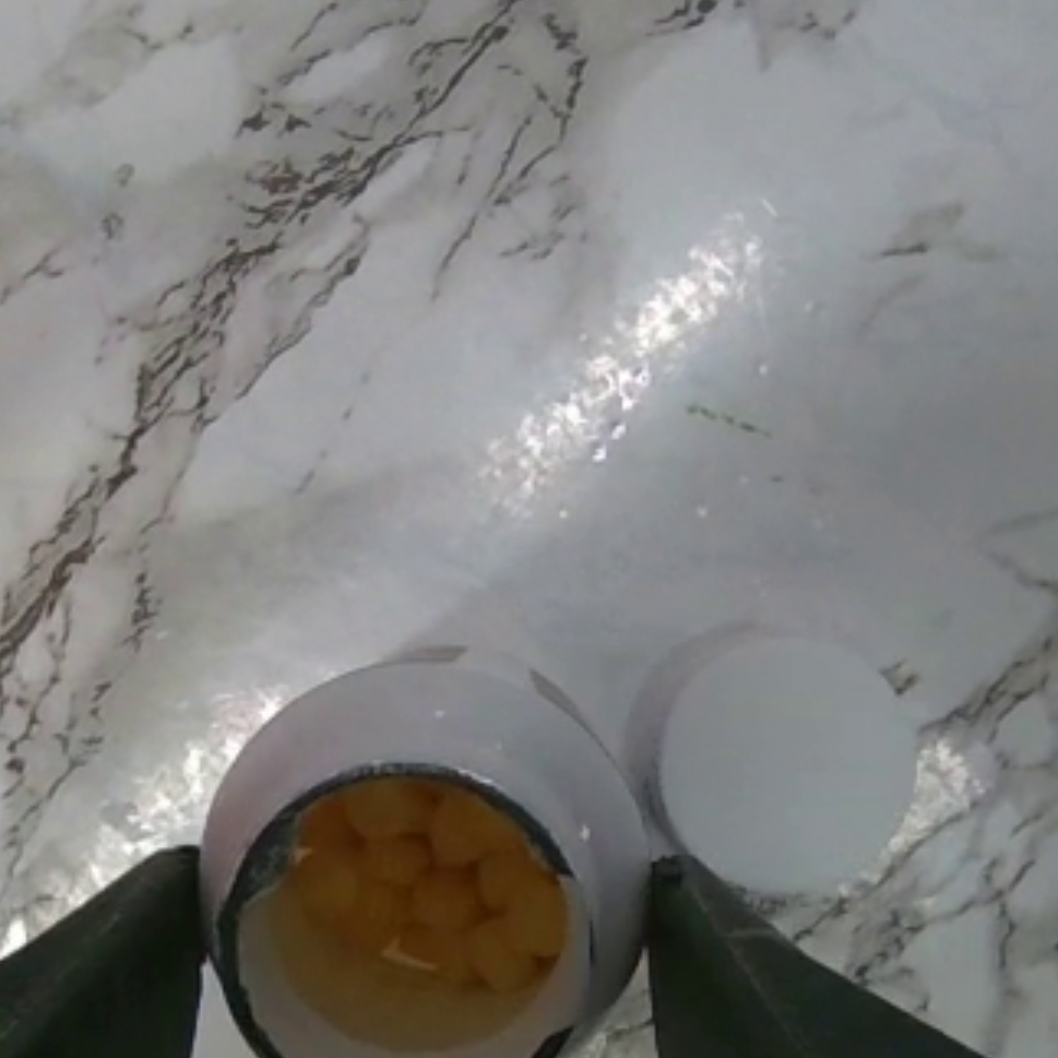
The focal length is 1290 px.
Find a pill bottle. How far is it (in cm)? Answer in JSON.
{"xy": [407, 709], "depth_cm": 13.3}
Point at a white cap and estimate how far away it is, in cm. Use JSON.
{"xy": [784, 761], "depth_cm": 19.7}
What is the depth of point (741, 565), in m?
0.200
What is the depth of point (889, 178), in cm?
19.5
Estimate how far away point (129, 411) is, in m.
0.200
